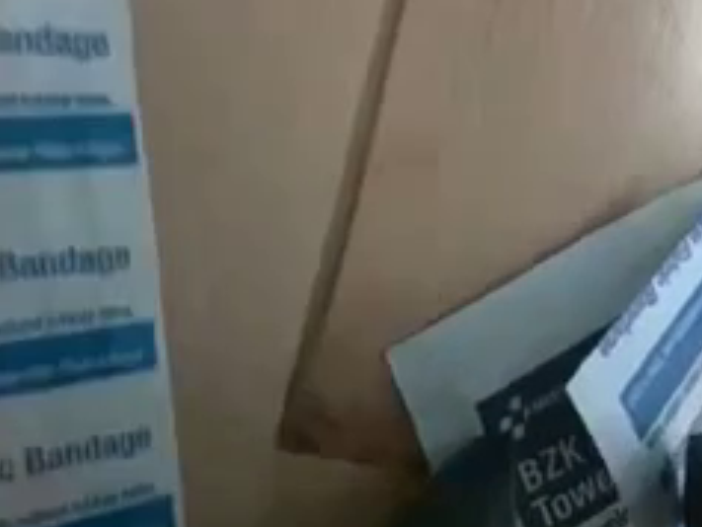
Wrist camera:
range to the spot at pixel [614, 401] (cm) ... 11.3
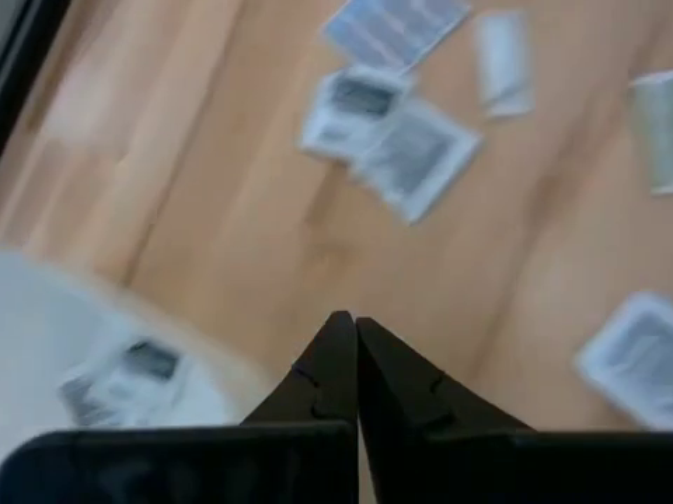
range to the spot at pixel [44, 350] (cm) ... 28.1
